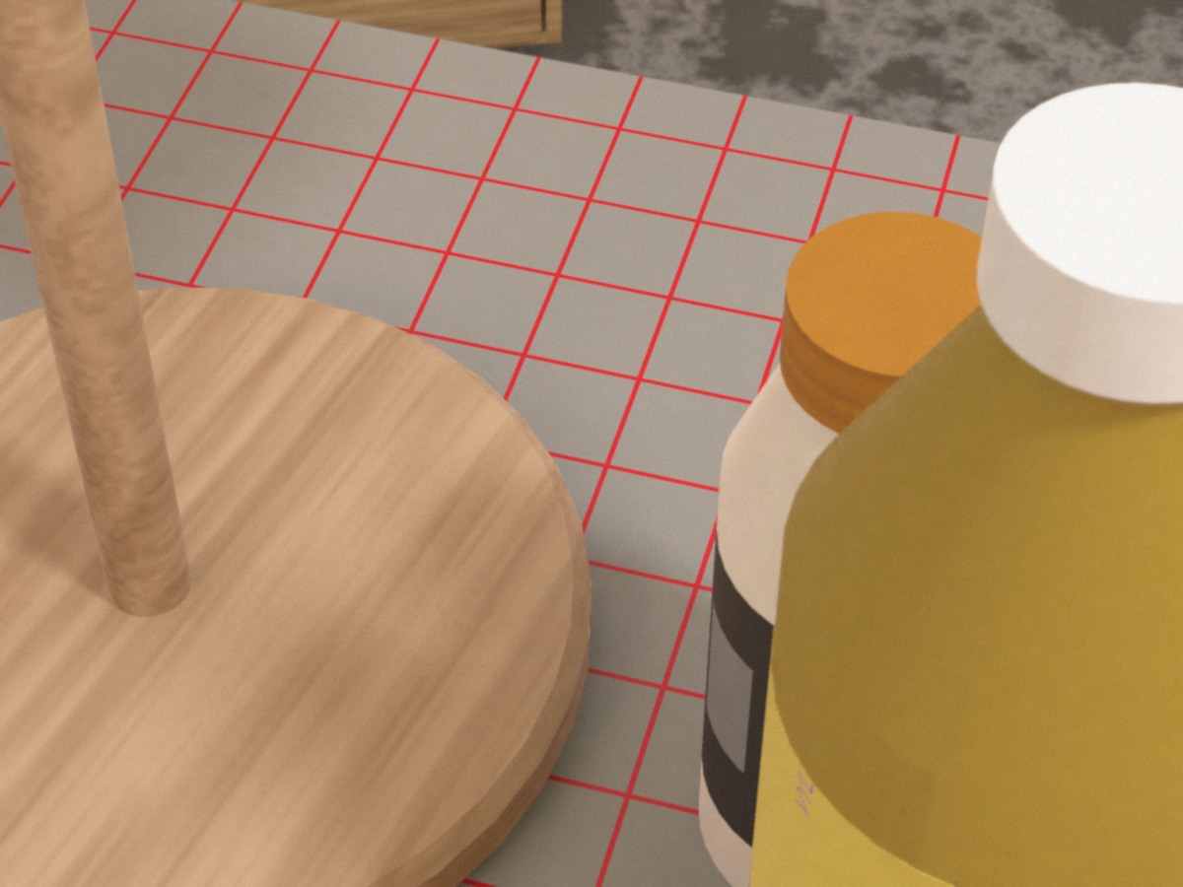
What's the distance from my viewpoint to the surface at (145, 374)? 14.7 inches
Estimate the distance between the camera and the surface at (754, 723). 14.1 inches
How far away from the viewer does the surface at (14, 80) sit? 12.8 inches
the depth at the surface at (441, 382)? 17.6 inches
between the surface at (104, 49) and the surface at (251, 432) which is further from camera the surface at (104, 49)
From this vantage point, how far off is the surface at (1082, 867)? 10.1 inches
Judging from the image, how far is the surface at (145, 374) from the surface at (441, 382)? 3.3 inches
